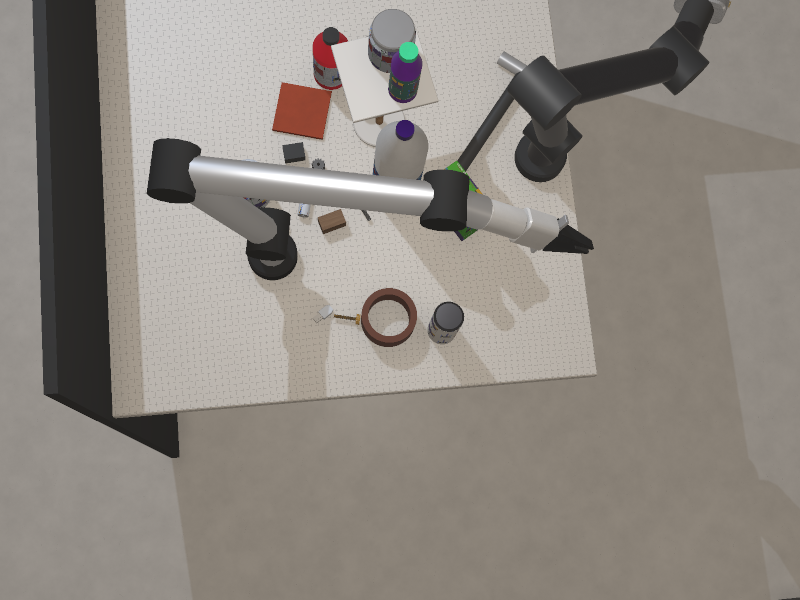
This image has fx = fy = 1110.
Camera-to-jar at (389, 37) range?
Answer: 1.79 metres
How far off is the can at (445, 322) from whoever took this picture?
Answer: 1.90 metres
How far is pixel (350, 58) from where the picture was taken?
Answer: 1.88 metres
Between the jar at (389, 37) and the can at (445, 322), how far is it?
Answer: 0.48 metres
which is nearer, pixel (365, 198) or pixel (380, 337)
Answer: pixel (365, 198)
Quick sanity check: pixel (90, 246) more than 3 metres out from the camera? Write 1 for yes and 0 for no.
Answer: 0
How far is it from pixel (365, 198) over to the bottle at (325, 58)?
Answer: 0.49 metres
How much distance separates the camera from the bottle at (325, 58)?
Answer: 2.00 metres
